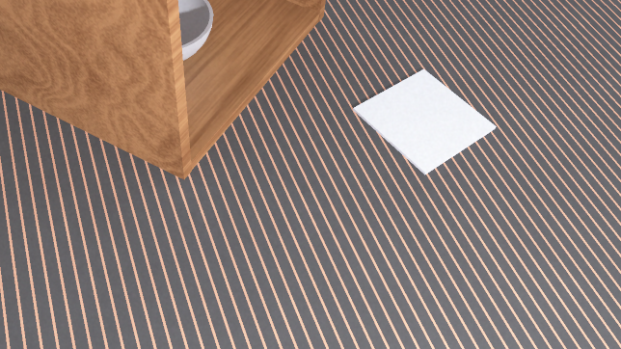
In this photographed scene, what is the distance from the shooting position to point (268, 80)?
576 mm

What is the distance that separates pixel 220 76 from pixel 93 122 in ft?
0.368

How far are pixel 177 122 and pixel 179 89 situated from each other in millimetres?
29

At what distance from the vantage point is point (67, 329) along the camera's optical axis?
0.421m

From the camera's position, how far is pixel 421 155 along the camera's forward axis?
53.3cm

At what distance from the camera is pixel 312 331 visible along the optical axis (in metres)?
0.434

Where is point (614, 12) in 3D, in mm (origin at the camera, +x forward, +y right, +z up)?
(682, 311, 166)

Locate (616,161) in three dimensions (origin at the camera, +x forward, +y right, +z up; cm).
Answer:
(55.1, 25.2, 1.1)

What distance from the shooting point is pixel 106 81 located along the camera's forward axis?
46.0 cm

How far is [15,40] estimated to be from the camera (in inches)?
18.89

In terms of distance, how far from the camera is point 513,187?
1.720 feet

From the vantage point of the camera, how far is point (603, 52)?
0.639 m
